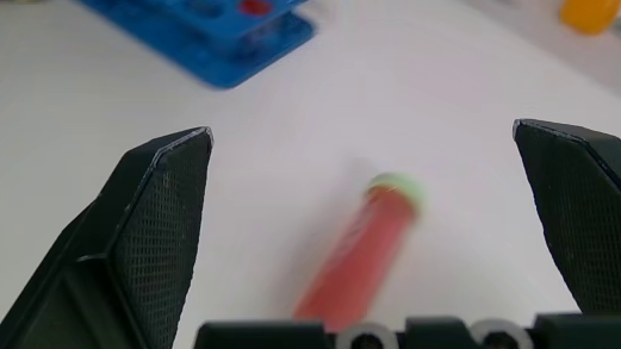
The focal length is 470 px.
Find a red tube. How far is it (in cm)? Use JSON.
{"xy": [341, 293], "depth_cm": 22.2}
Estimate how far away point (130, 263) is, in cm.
6.6
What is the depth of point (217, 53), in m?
0.35
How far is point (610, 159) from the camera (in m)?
0.07
